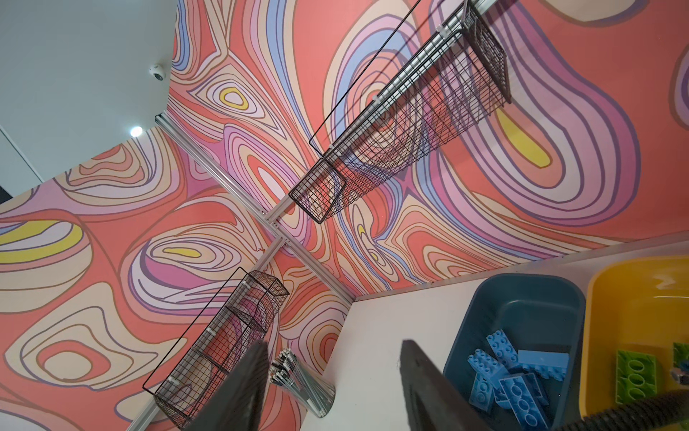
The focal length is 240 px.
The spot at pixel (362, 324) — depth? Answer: In this image, the depth of the spot at pixel (362, 324) is roughly 82.2 centimetres.
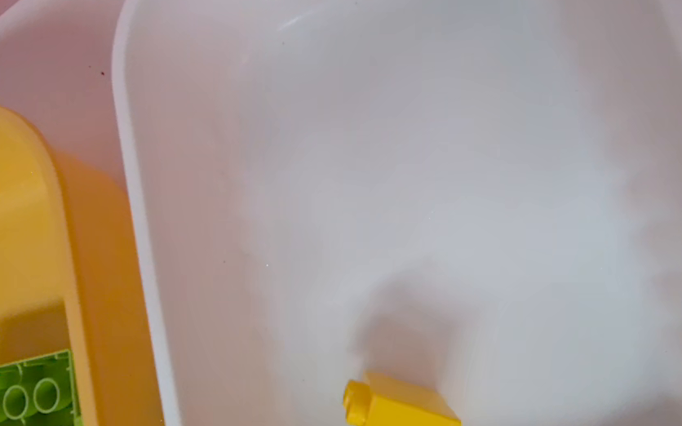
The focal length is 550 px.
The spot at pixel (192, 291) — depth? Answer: In this image, the depth of the spot at pixel (192, 291) is roughly 18.3 centimetres.
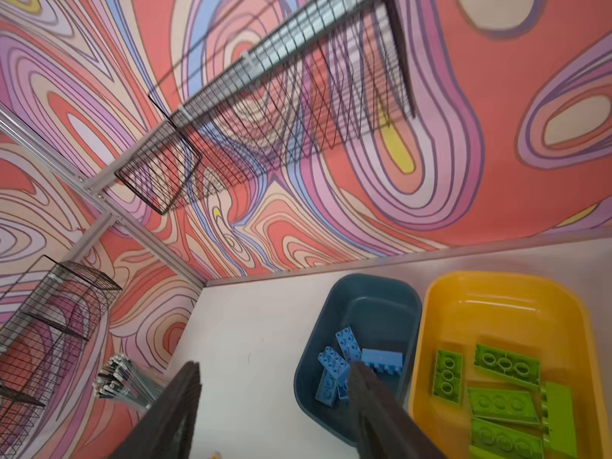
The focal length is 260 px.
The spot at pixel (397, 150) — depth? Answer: In this image, the depth of the spot at pixel (397, 150) is roughly 45.0 centimetres.
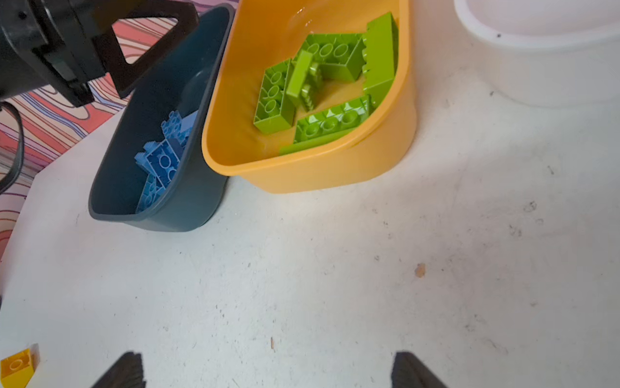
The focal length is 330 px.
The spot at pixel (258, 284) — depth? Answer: In this image, the depth of the spot at pixel (258, 284) is roughly 25.6 centimetres.
